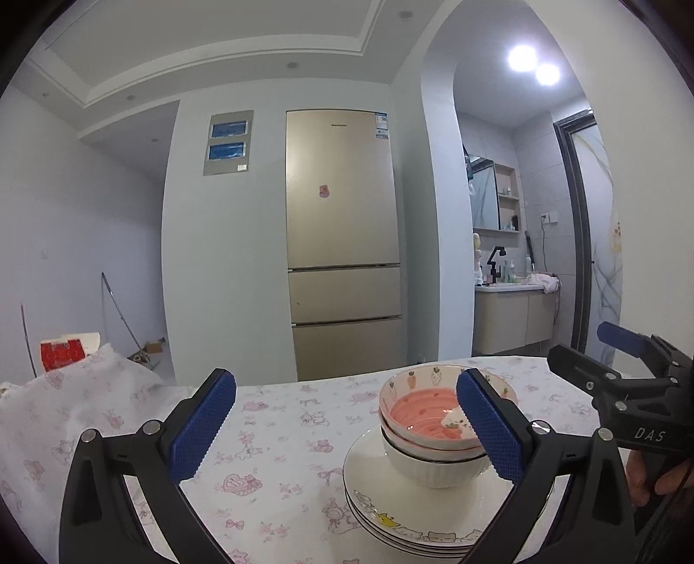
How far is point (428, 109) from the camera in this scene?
4.154ft

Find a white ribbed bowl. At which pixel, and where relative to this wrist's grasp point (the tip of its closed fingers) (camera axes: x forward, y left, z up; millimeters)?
[434, 470], offset (30, -67, -99)

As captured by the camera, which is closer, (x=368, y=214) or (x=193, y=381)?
(x=368, y=214)

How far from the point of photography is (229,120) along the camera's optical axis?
1.479 meters

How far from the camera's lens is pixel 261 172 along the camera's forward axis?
156.8cm

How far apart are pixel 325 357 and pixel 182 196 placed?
142.5cm

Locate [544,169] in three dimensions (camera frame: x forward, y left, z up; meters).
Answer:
(1.598, -1.665, 1.042)

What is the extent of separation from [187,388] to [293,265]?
2.541ft

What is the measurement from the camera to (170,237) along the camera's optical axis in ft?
4.907

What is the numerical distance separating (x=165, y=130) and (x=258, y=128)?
125.8 cm

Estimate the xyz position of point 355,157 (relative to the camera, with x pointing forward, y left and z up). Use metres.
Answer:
(1.161, -0.041, 0.649)

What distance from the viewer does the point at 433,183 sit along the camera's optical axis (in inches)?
52.29

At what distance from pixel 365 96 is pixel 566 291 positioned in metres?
2.165

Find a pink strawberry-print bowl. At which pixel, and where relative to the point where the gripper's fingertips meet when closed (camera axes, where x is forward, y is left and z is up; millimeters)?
[416,417], offset (113, -71, -91)

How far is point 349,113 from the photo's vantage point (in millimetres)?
1132

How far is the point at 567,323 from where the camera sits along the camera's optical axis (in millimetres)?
1537

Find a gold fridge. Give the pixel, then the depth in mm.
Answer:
[343,243], 1185 mm

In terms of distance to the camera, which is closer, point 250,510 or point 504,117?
point 250,510

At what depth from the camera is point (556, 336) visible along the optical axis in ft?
5.401

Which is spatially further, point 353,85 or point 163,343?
point 163,343
